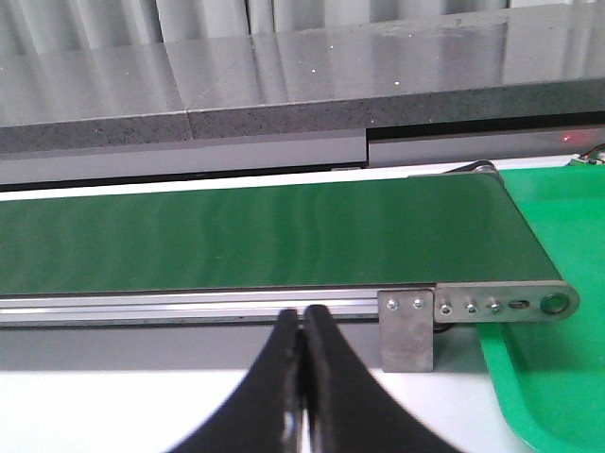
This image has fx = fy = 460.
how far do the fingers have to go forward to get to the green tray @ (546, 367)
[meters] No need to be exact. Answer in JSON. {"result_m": 0.15}
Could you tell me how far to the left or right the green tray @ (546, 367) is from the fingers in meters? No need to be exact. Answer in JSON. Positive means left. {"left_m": -0.16}
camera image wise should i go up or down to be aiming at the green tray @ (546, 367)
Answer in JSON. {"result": "down"}
